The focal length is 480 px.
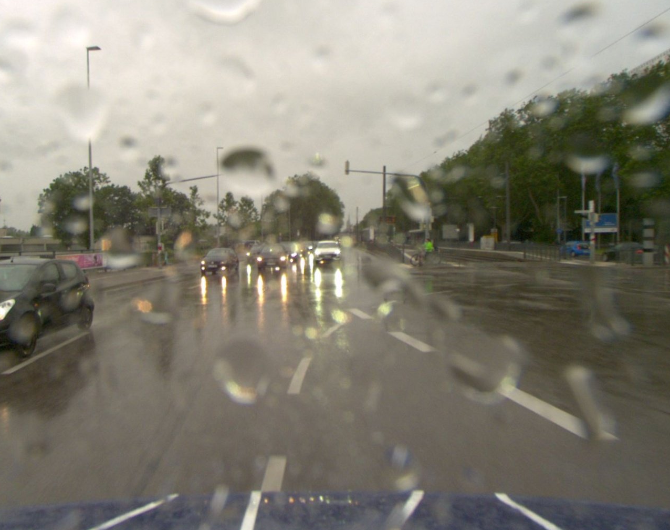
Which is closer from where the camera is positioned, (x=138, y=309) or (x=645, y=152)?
(x=138, y=309)

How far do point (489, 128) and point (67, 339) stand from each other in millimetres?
70422

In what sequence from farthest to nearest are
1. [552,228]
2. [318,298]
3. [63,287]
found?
[552,228], [318,298], [63,287]

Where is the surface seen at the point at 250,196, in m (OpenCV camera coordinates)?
(-13.96, -10.65, 72.70)

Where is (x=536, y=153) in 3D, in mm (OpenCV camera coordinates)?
(22851, -13332, 61370)

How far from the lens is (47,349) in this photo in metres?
7.17

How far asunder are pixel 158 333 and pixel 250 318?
229 cm

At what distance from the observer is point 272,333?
911 centimetres

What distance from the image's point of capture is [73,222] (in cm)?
6494

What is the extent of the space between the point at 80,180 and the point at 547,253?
60.2 metres

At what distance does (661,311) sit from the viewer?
1175 centimetres

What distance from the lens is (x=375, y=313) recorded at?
1140 centimetres

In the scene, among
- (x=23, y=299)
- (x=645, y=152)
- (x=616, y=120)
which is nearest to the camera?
(x=23, y=299)

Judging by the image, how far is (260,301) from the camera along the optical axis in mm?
14008

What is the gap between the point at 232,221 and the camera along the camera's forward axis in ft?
203

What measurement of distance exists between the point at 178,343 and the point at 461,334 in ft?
16.4

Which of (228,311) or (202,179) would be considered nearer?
(228,311)

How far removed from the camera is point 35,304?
680 cm

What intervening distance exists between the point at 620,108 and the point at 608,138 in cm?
396

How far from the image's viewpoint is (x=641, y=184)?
54.1 metres

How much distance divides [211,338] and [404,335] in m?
3.45

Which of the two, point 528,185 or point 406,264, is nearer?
point 406,264

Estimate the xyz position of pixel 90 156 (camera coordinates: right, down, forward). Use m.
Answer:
(-13.34, -5.80, 23.65)
